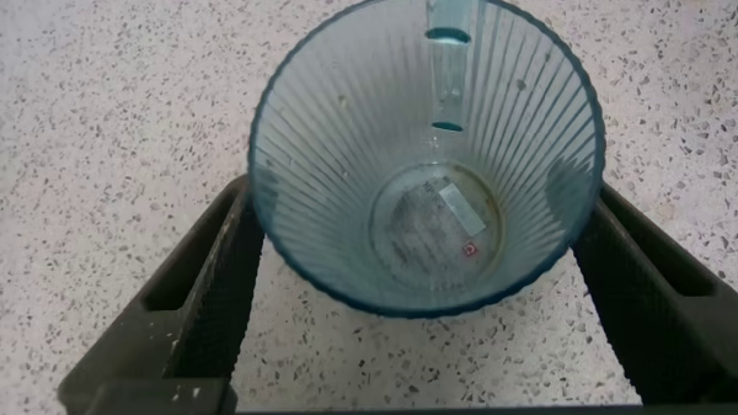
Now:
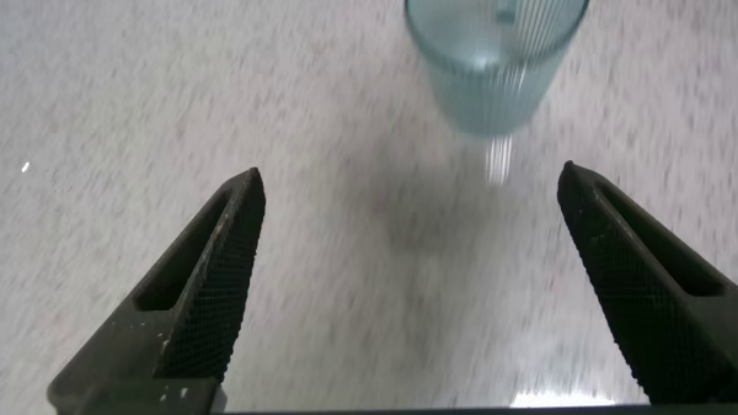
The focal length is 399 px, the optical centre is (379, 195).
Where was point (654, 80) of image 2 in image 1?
hidden
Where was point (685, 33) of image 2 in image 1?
[706, 183]
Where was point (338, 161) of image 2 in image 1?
hidden
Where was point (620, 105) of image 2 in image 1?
hidden
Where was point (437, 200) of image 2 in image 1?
[329, 397]
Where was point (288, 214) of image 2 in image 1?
hidden
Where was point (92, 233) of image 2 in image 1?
out of view
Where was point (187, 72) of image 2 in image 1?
[24, 139]
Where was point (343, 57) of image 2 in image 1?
[231, 149]
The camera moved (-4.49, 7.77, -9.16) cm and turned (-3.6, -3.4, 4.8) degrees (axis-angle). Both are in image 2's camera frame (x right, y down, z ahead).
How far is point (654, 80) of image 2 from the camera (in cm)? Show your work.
Match in image 1: hidden, so can't triangulate
Estimated depth ~ 25.9 cm
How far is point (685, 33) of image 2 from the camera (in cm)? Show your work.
Match in image 1: (706, 183)
Lens distortion: small
Corrected for the turn = (706, 183) rotated by (3.6, 3.4, -4.8) degrees = (746, 126)
Disparity in y = 126 - 33 = 93 px
Pixels from centre = 126 - 195 = -69 px
Depth = (focal length * move down - pixels from centre * move ahead) / disparity = (399 * 7.77 - (-69) * (-9.16)) / 93 = (3100.23 - 632.04) / 93 = 2468.19 / 93 = 26.5 cm
